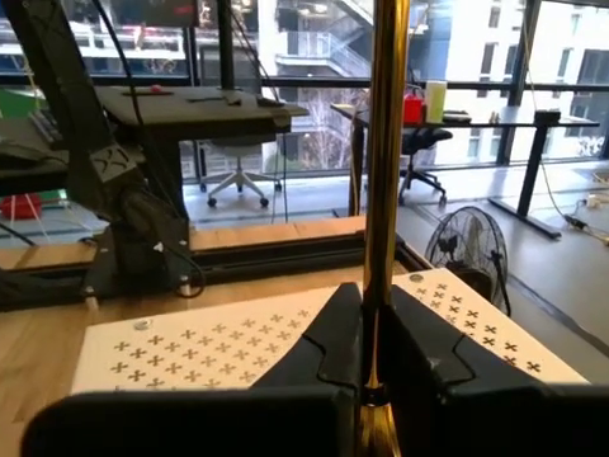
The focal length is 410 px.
Say the depth of the point at (572, 164). In centimeters, please. Round it.
436 centimeters

Say the depth of the point at (467, 151). In centimeters, please. Round it.
406 centimeters

Say the depth of the point at (23, 325). In centimeters, please. Round it.
49 centimeters

Say the depth of the point at (168, 354). In centimeters, please. Round it.
21 centimeters

Say the depth of the point at (319, 189). In centimeters, please. Round it.
353 centimeters

Say the depth of the point at (41, 141). In centimeters, please. Round it.
98 centimeters

What's the camera's distance to the point at (231, 229) in centimeters? Round it.
73 centimeters

